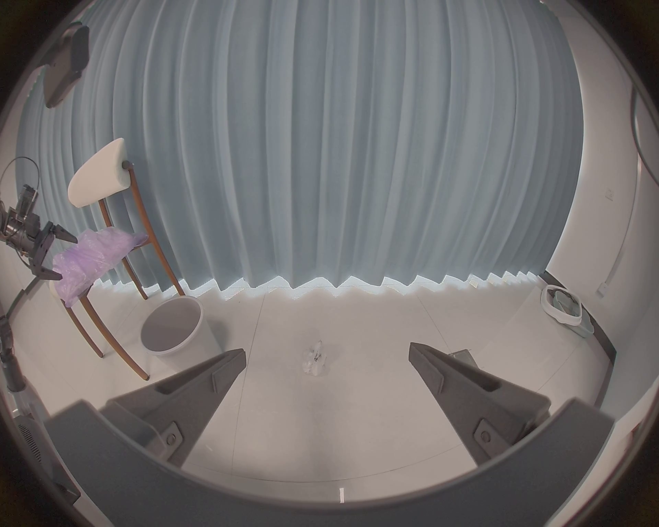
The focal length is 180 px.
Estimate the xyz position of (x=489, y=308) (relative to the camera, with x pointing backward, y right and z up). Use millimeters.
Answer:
(-764, 894, -248)

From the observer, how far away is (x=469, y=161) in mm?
580

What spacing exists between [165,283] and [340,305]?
0.978 metres

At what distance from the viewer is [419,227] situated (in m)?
0.756

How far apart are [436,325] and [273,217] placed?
34.37 inches

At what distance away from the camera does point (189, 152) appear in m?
0.482

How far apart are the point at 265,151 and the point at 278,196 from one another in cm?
17.8

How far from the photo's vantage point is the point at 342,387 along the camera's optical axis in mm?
506

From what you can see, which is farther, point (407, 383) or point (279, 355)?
point (279, 355)

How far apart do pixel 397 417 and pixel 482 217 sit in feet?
3.189

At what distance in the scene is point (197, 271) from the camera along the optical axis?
32.08 inches

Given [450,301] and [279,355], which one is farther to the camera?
[450,301]

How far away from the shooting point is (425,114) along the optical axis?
48.6cm

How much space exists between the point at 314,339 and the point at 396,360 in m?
0.322

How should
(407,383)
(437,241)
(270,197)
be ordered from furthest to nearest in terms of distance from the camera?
(437,241) > (270,197) > (407,383)

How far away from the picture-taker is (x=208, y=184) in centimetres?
60.0

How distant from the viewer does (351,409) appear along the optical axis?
0.443 meters

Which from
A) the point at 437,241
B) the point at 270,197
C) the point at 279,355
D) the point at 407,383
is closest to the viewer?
the point at 407,383

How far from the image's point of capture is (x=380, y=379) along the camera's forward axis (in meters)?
0.524

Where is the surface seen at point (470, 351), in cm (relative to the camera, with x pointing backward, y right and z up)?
(-57.6, 59.4, -36.7)

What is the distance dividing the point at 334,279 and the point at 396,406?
1.978ft

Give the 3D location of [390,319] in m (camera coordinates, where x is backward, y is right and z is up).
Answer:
(-0.749, 0.273, -0.246)

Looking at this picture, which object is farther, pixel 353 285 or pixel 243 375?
pixel 353 285
